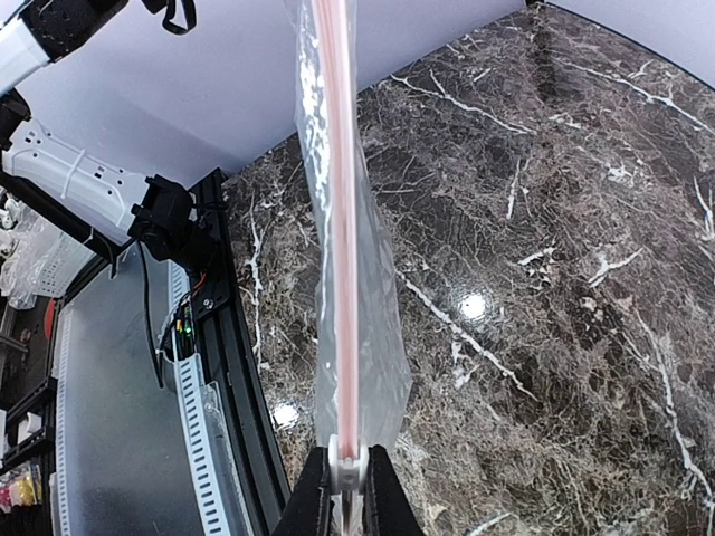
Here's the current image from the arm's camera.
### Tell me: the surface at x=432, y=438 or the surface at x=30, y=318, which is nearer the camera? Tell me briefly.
The surface at x=432, y=438 is closest.

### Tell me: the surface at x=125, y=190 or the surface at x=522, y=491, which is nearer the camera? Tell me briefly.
The surface at x=522, y=491 is closest.

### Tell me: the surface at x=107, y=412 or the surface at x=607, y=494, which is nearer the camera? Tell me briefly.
The surface at x=607, y=494 is closest.

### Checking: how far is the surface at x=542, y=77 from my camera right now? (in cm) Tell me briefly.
Roughly 44.6 centimeters from the viewpoint.

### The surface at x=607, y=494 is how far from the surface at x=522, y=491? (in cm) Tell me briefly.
My estimate is 7.1 centimeters.

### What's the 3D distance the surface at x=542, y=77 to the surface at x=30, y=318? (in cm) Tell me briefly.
approx 394.9 centimeters

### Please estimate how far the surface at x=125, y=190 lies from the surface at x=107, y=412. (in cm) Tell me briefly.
That's roughly 35.3 centimeters.

